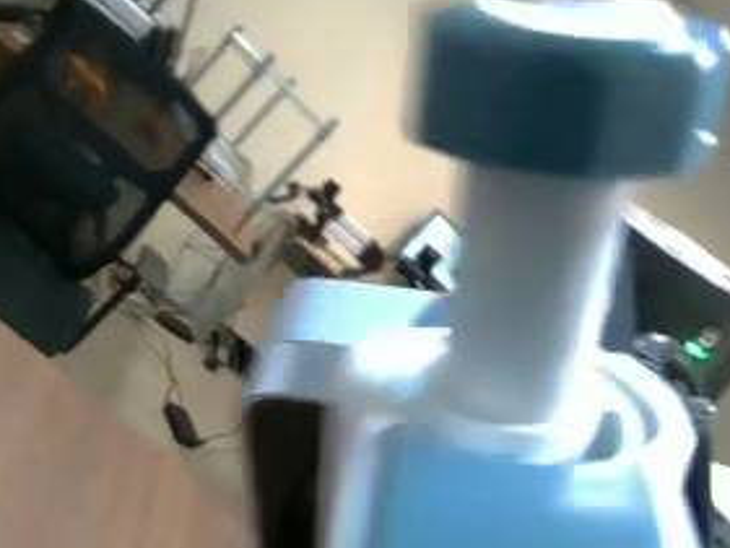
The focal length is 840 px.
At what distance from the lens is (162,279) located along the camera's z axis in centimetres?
290.8

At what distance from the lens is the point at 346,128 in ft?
14.514

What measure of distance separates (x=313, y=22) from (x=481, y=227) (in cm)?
436.4

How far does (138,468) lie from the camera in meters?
0.857

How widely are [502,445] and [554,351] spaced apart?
0.011m

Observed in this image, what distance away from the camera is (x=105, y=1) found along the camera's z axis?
1840 mm

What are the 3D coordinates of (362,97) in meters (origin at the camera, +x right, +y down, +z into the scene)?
(-0.022, -0.892, 4.416)

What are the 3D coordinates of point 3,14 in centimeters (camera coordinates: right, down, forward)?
(-84.1, -60.3, 196.1)

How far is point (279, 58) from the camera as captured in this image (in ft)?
13.965

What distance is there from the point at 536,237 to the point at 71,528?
694 mm

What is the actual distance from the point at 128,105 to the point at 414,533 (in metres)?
1.884

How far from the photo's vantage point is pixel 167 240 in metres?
3.038

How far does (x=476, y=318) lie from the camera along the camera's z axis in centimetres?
8.6

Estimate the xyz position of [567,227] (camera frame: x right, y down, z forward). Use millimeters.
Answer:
(19, -4, 81)

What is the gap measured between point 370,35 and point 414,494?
444.3 cm

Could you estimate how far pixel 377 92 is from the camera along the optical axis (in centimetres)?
443.2

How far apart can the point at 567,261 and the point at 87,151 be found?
1.897m

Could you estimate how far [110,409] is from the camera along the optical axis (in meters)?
0.911
